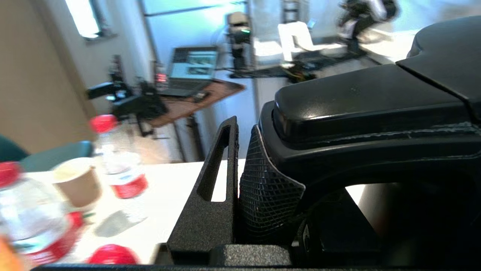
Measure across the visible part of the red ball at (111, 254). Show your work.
Actual size ≈ 5.4 cm
Edge pixels: (93, 254), (134, 254)
Apparent size = 134 − 93 = 41 px
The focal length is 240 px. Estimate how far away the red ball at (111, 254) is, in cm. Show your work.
Distance from the camera = focal length × actual size / apparent size = 240 × 5.4 / 41 = 31.6 cm
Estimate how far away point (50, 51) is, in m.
2.240
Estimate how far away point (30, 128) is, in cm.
199.6
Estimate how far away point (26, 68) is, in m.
1.995
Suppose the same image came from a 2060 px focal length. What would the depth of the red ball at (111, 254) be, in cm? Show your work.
Distance from the camera = focal length × actual size / apparent size = 2060 × 5.4 / 41 = 271.3 cm
